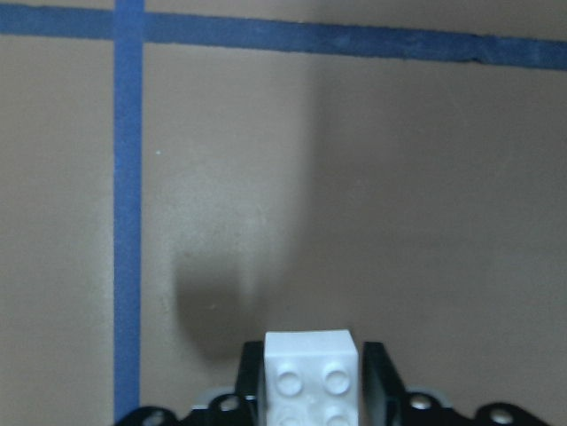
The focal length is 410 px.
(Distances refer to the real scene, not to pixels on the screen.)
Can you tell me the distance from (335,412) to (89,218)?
0.384ft

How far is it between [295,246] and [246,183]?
1.21 inches

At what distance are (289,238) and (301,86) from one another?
0.06m

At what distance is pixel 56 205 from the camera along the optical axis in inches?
6.11

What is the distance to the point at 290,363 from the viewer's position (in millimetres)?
150

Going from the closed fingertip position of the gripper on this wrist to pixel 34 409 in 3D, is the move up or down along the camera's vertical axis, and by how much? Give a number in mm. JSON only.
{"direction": "down", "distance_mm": 22}

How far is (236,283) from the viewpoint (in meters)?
0.16

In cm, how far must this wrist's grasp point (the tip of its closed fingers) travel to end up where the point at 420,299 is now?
4.7

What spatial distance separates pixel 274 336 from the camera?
15.9cm

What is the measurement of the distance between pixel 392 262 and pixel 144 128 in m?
0.11

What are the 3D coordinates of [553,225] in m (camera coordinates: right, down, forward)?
(0.105, 0.004, 0.160)

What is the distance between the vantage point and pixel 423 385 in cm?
16.8

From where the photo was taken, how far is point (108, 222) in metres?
0.16

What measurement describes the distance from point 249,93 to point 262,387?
10.4cm

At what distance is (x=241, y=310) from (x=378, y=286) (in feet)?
0.18

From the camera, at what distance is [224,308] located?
162 millimetres

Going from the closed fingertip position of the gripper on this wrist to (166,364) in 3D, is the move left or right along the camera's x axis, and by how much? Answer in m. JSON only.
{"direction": "left", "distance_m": 0.060}

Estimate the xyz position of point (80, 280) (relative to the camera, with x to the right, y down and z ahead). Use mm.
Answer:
(-80, 26, 159)

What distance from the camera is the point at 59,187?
0.507 ft

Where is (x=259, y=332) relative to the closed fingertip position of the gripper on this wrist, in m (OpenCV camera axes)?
(-0.023, -0.011, 0.003)

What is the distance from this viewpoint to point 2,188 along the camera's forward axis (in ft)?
0.51

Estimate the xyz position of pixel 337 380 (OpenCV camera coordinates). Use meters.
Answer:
(0.019, 0.060, 0.150)
